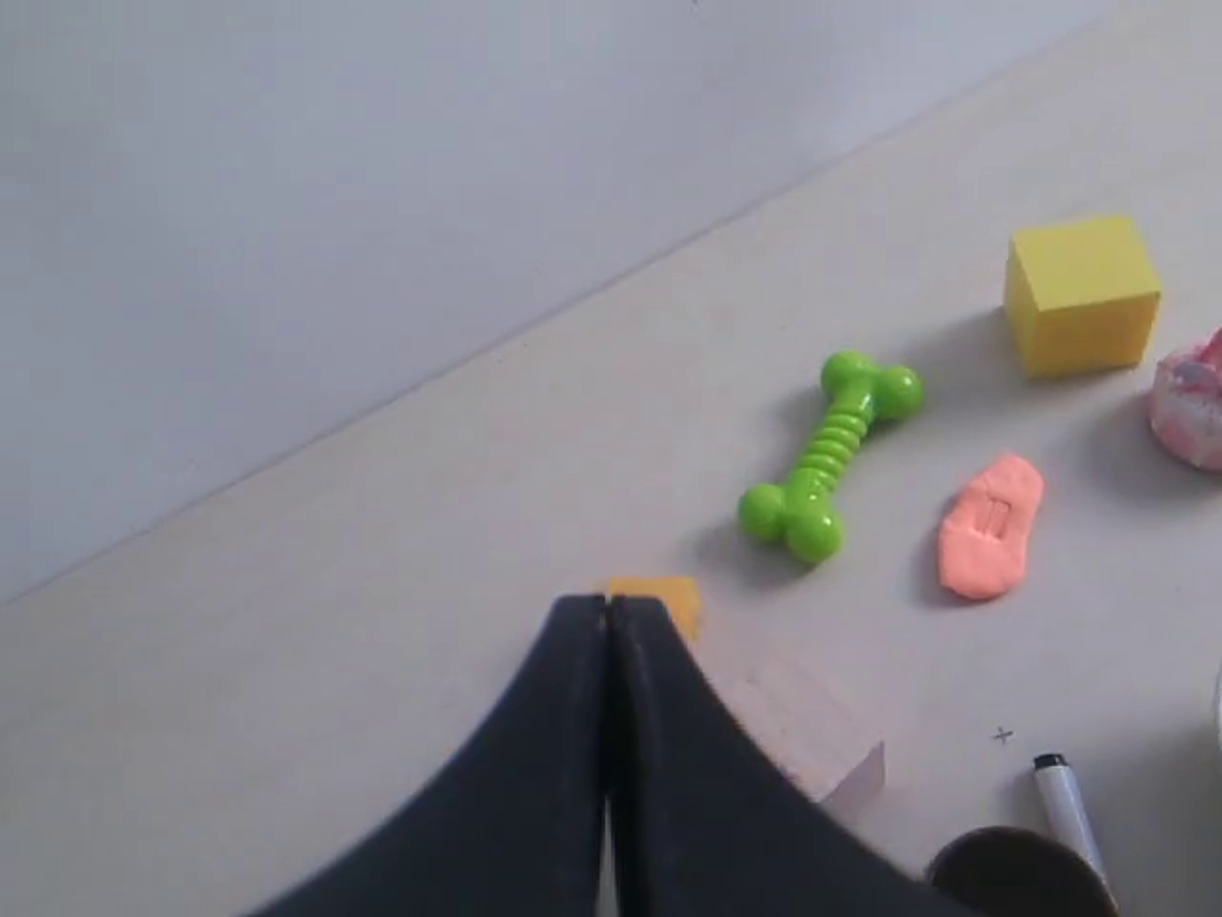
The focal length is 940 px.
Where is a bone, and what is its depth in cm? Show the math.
Location: (831, 455)
Endpoints: (777, 545), (879, 365)
Apparent size = sqrt((879 - 777)^2 + (545 - 365)^2) = 207 px
True size: about 11.9 cm
Depth = focal length * true size / apparent size = 940 * 11.9 / 207 = 54.0 cm
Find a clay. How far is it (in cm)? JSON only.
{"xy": [990, 528], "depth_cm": 48.4}
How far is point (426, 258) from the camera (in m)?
0.59
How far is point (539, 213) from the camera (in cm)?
61.0
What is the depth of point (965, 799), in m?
0.42
